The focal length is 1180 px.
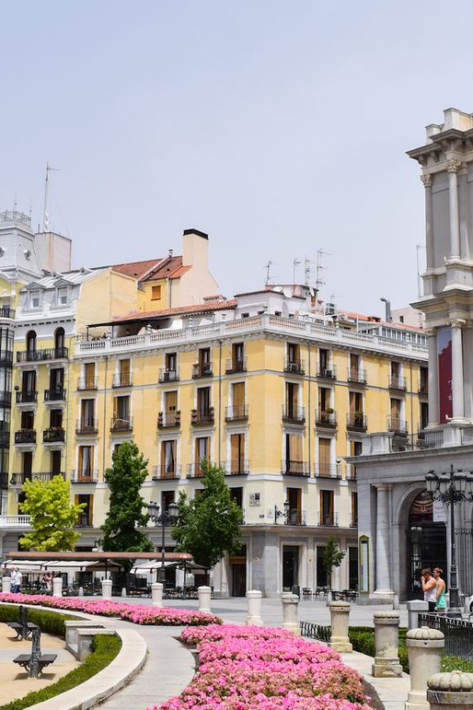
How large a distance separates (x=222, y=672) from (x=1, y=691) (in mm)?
4803

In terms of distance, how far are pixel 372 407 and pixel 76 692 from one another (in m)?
55.3

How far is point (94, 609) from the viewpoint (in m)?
38.3

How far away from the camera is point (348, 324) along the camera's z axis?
71.0 metres

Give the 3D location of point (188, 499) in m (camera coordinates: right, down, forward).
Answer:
(-2.65, 7.91, 64.66)

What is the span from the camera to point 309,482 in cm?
6595

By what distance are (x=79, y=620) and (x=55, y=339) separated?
4341 cm

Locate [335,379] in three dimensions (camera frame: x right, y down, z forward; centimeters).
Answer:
(570, 143, 6827)

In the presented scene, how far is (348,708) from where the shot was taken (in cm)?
1313

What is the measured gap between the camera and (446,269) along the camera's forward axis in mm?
50191

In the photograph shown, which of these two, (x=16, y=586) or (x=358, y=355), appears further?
(x=358, y=355)

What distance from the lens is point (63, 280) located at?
74.5 meters

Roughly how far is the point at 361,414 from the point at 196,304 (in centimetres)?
1375

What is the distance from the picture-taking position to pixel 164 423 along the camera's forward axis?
6874 centimetres

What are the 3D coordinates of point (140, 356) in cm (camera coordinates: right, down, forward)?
(-574, 11, 7026)

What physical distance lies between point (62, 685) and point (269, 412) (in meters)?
47.5

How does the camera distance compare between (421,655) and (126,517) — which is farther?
(126,517)

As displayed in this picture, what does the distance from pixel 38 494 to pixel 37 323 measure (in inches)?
467

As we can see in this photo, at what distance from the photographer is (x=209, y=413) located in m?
67.1

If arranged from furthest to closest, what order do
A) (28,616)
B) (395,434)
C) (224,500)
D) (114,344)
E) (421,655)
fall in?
(114,344) > (224,500) > (395,434) > (28,616) > (421,655)

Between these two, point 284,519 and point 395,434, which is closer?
point 395,434

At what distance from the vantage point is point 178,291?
75.7m

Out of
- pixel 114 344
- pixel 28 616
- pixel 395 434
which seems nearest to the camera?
pixel 28 616
